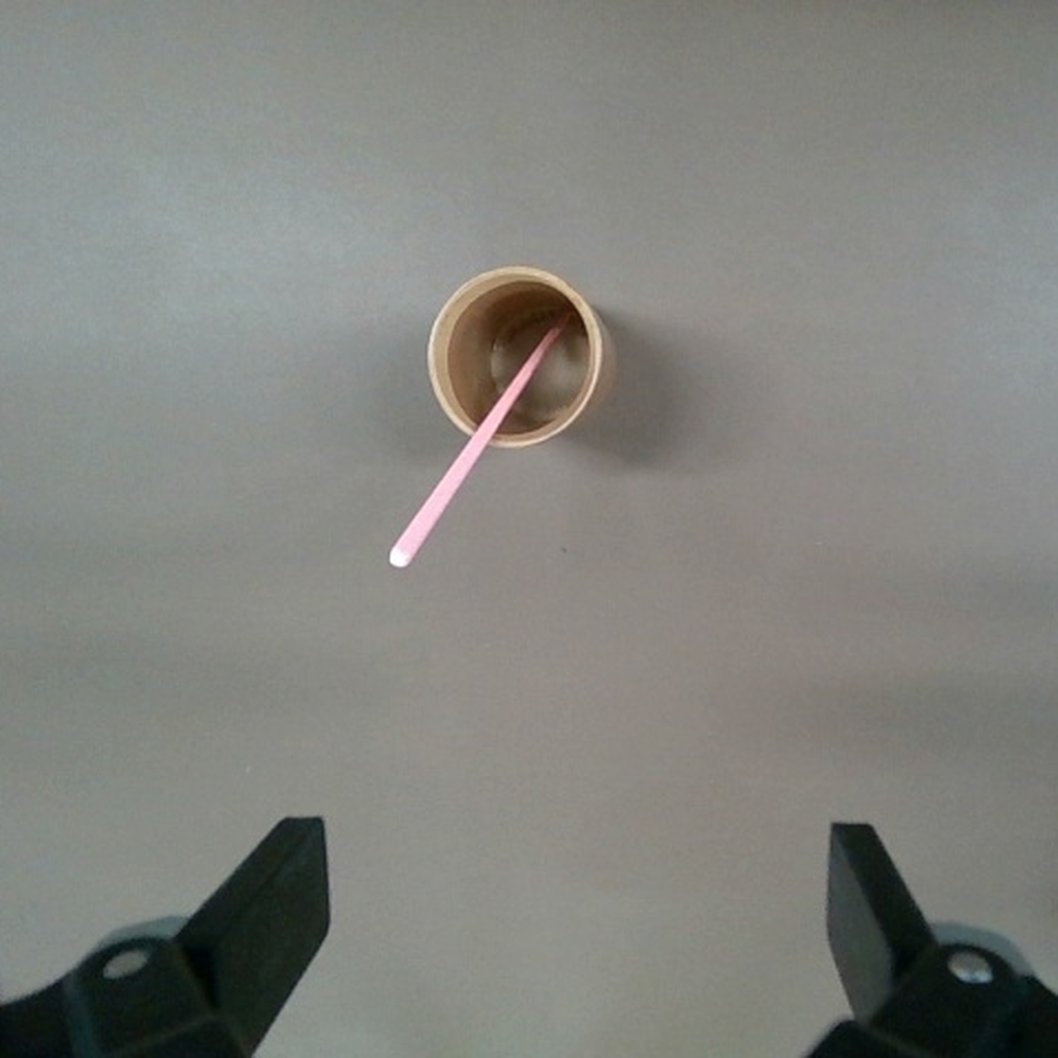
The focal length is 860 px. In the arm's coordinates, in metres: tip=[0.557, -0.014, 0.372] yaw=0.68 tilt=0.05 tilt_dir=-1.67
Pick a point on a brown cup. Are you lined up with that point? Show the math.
Brown cup: at (472, 369)
Going straight down, the gripper lands at: (641, 535)
Gap right in the image ≈ -0.086 m
Gap up in the image ≈ 0.102 m
Image right, in the arm's axes = (cos(yaw), sin(yaw)) = (cos(0.68), sin(0.68)) = (0.778, 0.629)
Image up, in the arm's axes = (-sin(yaw), cos(yaw)) = (-0.629, 0.778)
Move = gap right × image right + gap up × image up = -0.086 × (0.778, 0.629) + 0.102 × (-0.629, 0.778) = (-0.131, 0.025) m
Target = tip + move = (0.557, -0.014) + (-0.131, 0.025) = (0.426, 0.011) m
Distance to move = √((-0.131)² + 0.025²) = 0.133 m
Lined up (within 0.02 m)? 0.133 ≥ 0.02, so no
